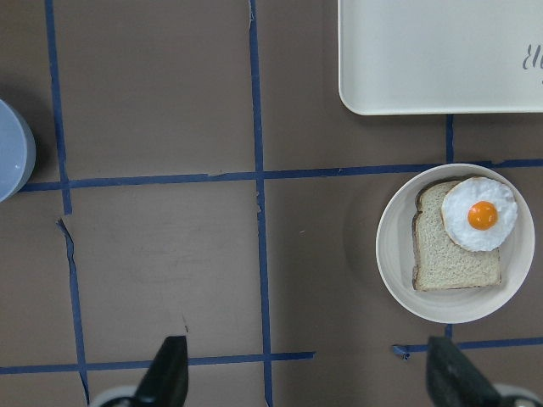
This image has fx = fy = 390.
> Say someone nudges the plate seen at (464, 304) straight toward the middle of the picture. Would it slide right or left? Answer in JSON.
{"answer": "left"}
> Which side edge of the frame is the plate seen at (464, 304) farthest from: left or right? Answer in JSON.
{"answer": "left"}
